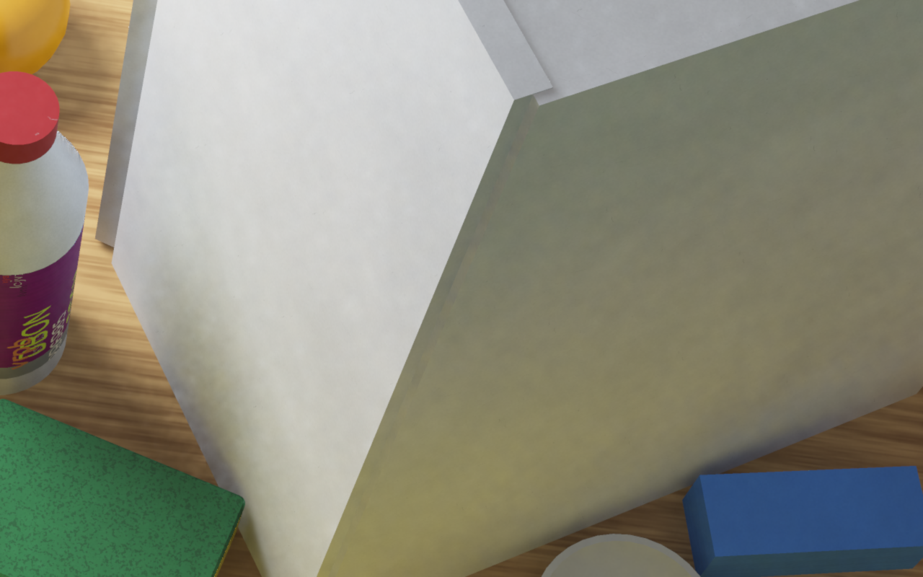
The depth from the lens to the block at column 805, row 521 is 103.3 centimetres.
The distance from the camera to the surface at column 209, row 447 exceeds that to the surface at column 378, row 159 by 26.1 centimetres.
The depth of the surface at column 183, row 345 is 99.5 centimetres.
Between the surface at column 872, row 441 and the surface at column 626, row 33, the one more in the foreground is the surface at column 626, row 33.
